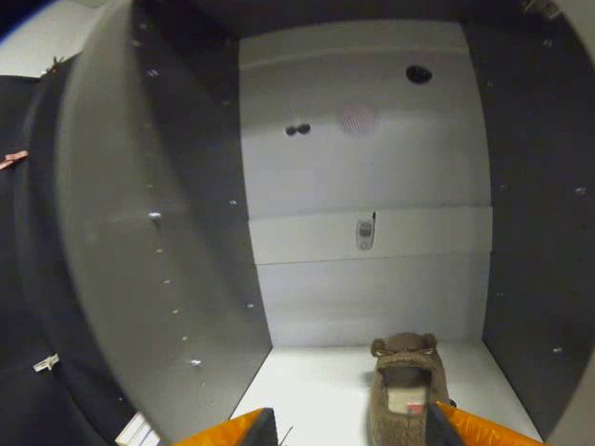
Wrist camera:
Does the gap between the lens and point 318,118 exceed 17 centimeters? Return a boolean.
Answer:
True
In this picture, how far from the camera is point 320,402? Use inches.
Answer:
11.8
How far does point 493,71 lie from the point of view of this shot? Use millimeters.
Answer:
295
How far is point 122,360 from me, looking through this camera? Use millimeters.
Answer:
180
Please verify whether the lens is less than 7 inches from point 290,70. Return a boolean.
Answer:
False
